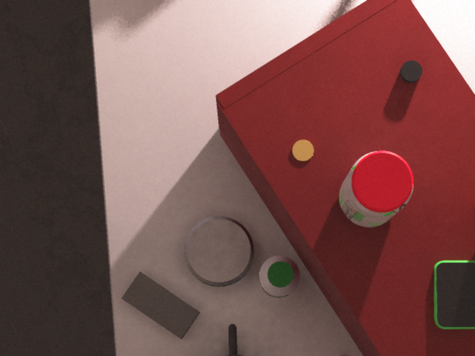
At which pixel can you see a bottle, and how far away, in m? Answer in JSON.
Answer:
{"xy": [279, 277], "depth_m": 1.482}

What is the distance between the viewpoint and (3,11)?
2.329 m

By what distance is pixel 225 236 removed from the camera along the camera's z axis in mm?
1555

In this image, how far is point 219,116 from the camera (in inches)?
57.60

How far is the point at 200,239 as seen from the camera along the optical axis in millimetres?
1554

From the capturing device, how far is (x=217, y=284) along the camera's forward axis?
1549 millimetres

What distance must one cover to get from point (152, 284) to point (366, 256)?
303mm

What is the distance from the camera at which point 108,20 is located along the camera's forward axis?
162.7cm

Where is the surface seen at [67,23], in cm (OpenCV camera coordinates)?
(-30.9, -28.1, 232.5)

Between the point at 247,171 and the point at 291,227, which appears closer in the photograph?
the point at 291,227

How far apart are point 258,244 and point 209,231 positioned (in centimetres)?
7.1

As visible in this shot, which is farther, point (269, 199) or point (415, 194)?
point (269, 199)

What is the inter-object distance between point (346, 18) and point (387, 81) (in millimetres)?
84

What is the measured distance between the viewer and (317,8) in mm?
1628

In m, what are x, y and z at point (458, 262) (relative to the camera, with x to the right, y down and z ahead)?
(0.236, 0.091, 1.367)

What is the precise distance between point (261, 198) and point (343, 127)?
226 mm

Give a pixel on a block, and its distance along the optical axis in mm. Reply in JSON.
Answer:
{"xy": [160, 305], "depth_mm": 1551}

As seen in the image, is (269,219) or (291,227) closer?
(291,227)

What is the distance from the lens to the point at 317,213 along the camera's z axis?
1.383 m
